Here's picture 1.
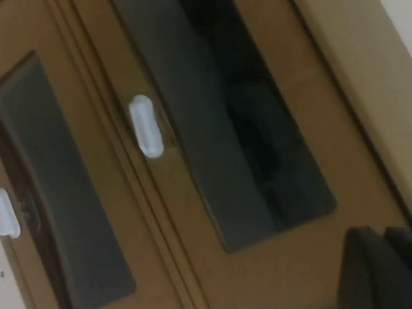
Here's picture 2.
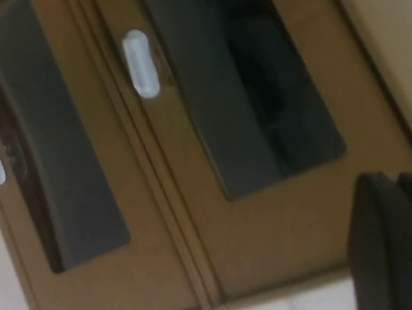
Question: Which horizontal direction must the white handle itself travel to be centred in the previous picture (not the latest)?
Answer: right

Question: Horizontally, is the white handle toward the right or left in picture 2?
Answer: left

